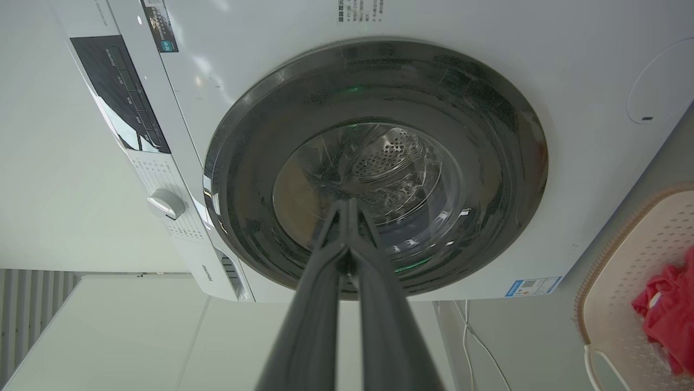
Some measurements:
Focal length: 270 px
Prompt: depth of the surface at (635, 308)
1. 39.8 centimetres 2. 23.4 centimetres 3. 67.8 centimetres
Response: 1. 39.8 centimetres

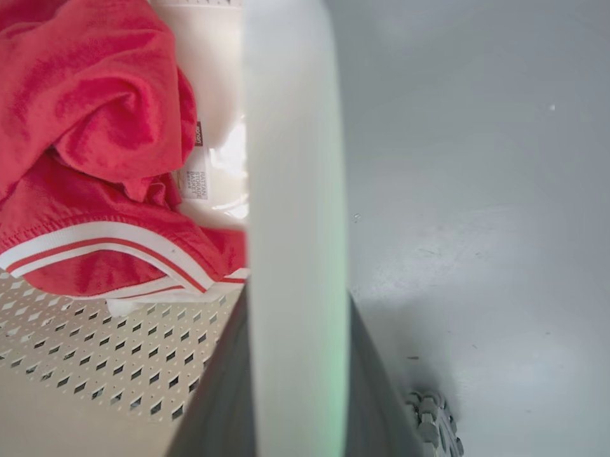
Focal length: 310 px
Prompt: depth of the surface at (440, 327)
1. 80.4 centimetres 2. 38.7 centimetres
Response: 2. 38.7 centimetres

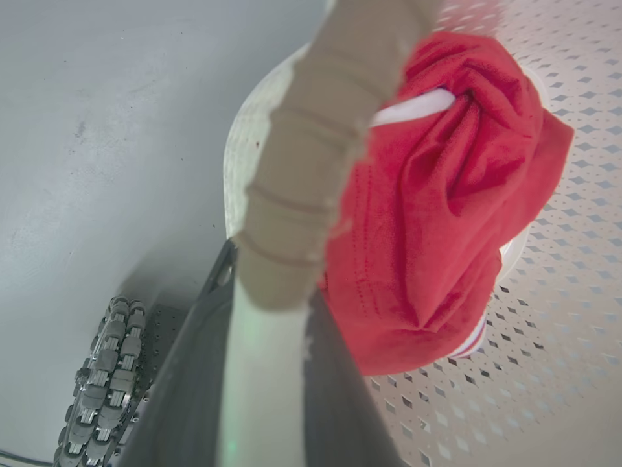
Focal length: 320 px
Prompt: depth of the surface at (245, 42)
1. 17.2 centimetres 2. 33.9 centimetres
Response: 2. 33.9 centimetres

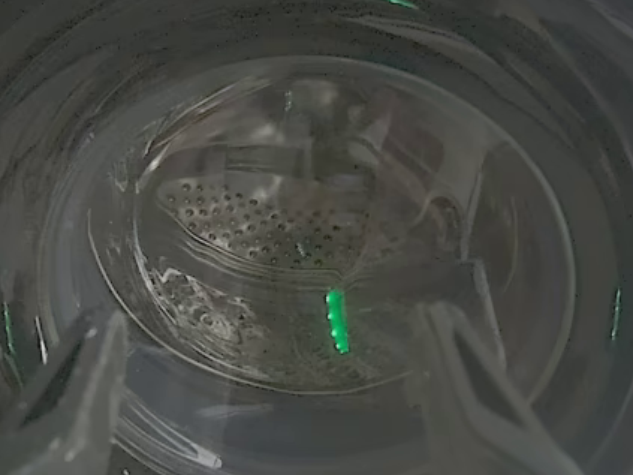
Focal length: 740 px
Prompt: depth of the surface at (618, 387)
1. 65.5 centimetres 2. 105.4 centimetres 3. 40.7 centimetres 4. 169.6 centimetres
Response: 3. 40.7 centimetres

